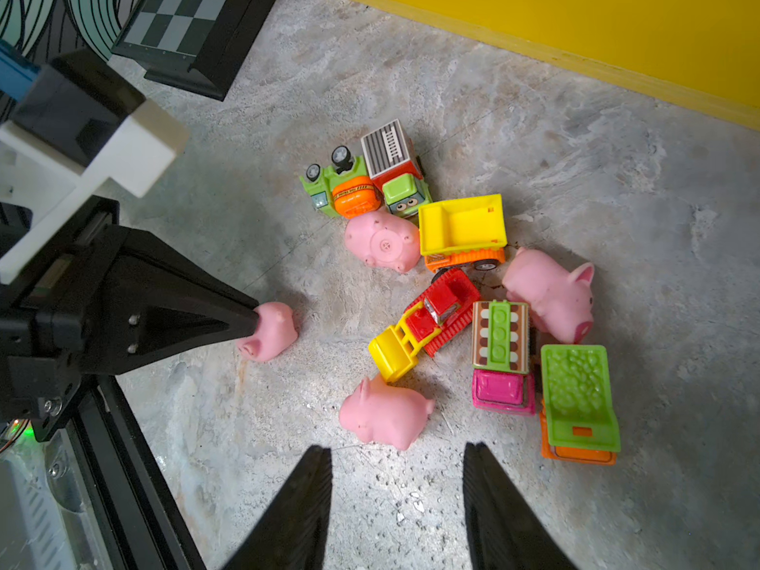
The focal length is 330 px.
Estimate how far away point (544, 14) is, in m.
0.195
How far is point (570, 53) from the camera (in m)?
0.187
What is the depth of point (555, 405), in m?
0.137
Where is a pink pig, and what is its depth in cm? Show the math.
Pixel: (383, 412)
Opposite edges: (346, 398), (421, 430)
Size in the image = sqrt((421 - 346)^2 + (430 - 398)^2) = 82 px
Actual size ≈ 4.1 cm
Distance = focal length * actual size / size in the image = 330 * 4.1 / 82 = 16.5 cm
